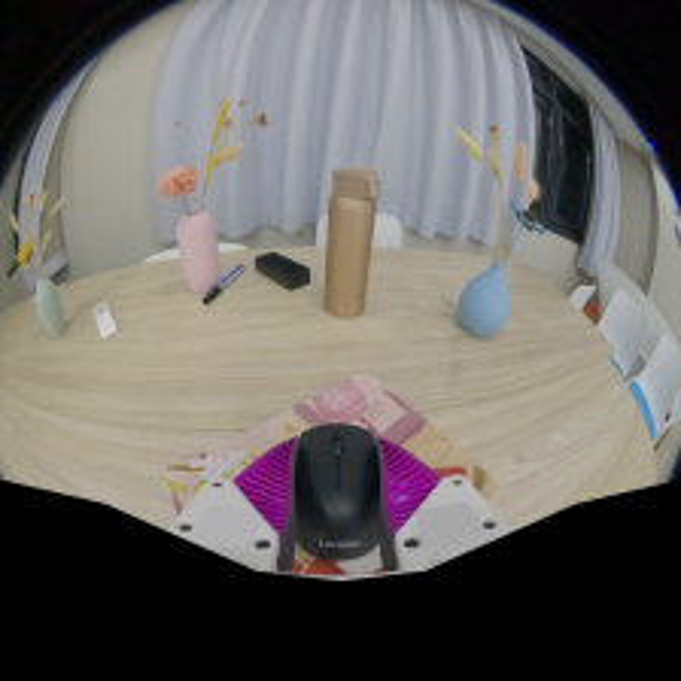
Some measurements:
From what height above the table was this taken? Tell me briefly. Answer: The camera is at 0.229 m.
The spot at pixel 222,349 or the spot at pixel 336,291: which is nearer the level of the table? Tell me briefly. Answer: It's the spot at pixel 222,349.
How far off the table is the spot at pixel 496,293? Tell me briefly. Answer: Its height is 0.085 m.
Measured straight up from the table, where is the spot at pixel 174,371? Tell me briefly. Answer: It's 0.000 m up.
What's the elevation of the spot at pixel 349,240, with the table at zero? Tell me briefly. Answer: Its height is 0.122 m.
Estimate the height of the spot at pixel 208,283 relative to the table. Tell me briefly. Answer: Its height is 0.021 m.
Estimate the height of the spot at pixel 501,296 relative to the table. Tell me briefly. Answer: It's 0.083 m up.
